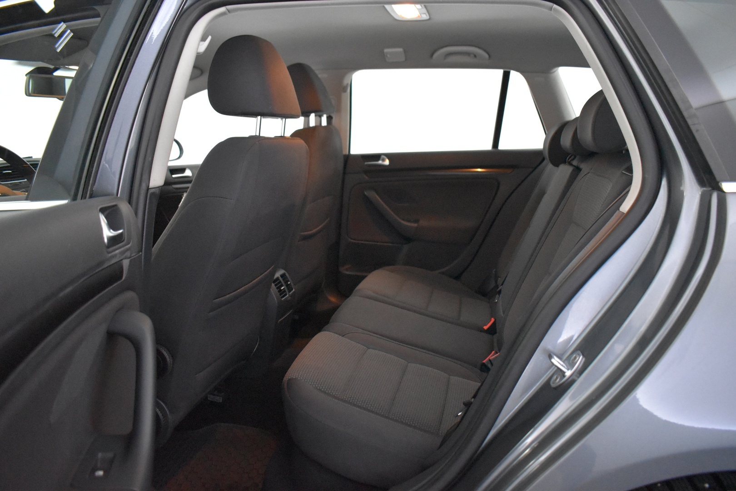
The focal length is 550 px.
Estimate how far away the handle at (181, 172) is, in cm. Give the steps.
Opposite edges: (169, 173), (191, 171)
Actual span ≈ 10.8 cm
Apparent span = √((191 − 169)² + (173 − 171)²) = 22 px
Depth = focal length × actual span ÷ apparent span = 550 × 10.8 ÷ 22 = 270.0 cm
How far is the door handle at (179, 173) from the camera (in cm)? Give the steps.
Opposite edges: (169, 173), (191, 171)
Actual span ≈ 10.4 cm
Apparent span = √((191 − 169)² + (173 − 171)²) = 22 px
Depth = focal length × actual span ÷ apparent span = 550 × 10.4 ÷ 22 = 260.0 cm
